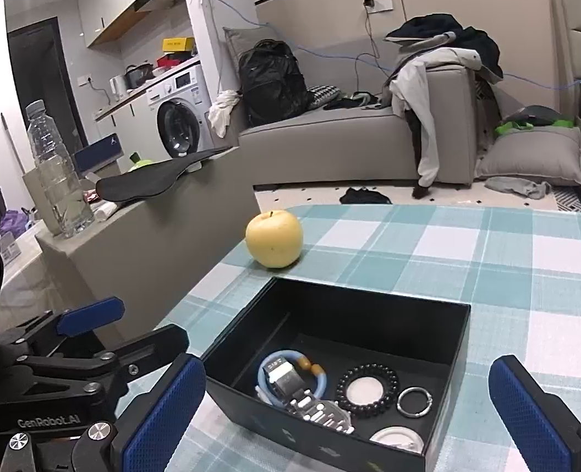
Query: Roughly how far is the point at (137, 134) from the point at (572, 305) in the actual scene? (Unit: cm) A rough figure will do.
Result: 298 centimetres
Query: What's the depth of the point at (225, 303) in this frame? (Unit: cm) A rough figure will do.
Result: 42 centimetres
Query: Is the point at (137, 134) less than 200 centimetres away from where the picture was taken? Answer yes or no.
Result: no
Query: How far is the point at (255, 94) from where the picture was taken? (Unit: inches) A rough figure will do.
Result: 64 inches
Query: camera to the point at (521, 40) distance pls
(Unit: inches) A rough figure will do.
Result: 50 inches
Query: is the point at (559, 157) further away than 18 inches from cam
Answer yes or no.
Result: yes
